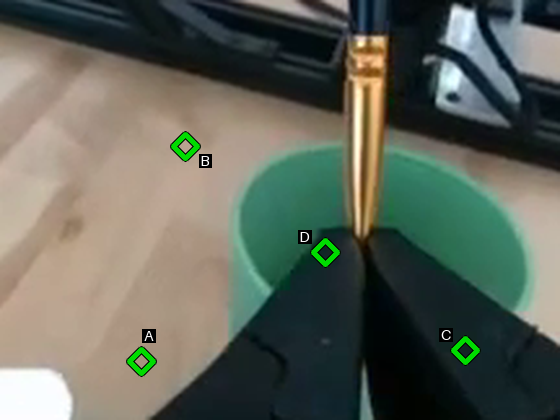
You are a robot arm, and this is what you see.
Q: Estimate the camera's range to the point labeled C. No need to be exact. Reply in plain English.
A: From where the picture was taken, the point labeled C is about 7 centimetres away.
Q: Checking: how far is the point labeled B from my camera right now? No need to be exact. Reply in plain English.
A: From the lens, the point labeled B is about 46 centimetres away.
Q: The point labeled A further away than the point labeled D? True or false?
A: true
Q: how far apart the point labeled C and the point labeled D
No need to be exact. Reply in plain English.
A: The point labeled C and the point labeled D sit about 3 centimetres from each other.
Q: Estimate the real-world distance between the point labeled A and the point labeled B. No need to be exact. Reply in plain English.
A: A straight line from the point labeled A to the point labeled B would be 15 centimetres long.
